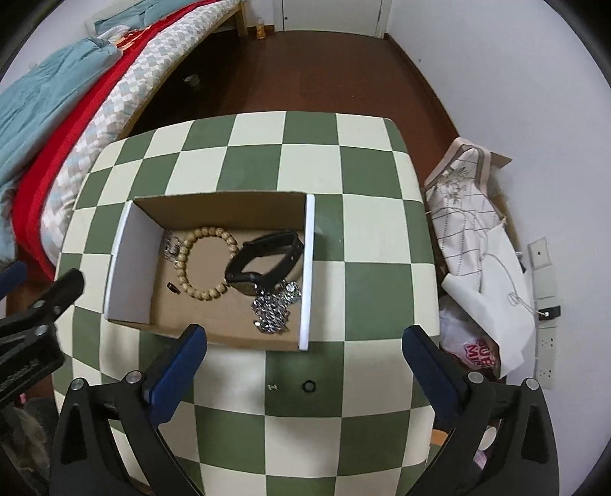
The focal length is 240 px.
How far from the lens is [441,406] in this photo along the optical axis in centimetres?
6.3

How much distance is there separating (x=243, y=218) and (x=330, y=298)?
0.117 metres

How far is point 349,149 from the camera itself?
0.287 metres

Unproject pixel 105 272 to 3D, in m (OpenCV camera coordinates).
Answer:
(-0.267, 0.017, 0.235)

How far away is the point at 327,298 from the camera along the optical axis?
23.1 cm

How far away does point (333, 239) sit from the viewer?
0.249 m

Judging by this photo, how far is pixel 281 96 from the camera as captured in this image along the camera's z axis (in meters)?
0.946

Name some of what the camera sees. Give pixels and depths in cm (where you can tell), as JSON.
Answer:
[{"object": "black ring", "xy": [308, 385]}, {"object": "silver chain", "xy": [273, 305]}, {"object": "small dark ring", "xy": [173, 287]}, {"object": "tiny stud", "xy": [272, 386], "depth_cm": 20.5}, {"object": "open cardboard box", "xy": [309, 267], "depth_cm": 16.5}, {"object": "wooden bead bracelet", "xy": [183, 263]}]

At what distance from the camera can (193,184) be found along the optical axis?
27.0cm

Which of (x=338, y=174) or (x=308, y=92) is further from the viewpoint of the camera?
(x=308, y=92)

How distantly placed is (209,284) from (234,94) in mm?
1172

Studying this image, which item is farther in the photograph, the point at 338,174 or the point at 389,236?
the point at 338,174

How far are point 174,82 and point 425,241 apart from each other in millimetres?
1708

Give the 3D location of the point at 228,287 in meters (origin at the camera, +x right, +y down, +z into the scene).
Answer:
(-0.077, 0.029, 0.232)

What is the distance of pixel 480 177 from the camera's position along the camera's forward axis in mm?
545

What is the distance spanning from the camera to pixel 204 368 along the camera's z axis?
0.683ft

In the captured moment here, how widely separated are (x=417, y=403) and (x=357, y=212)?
0.225m

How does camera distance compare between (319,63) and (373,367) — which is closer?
(373,367)
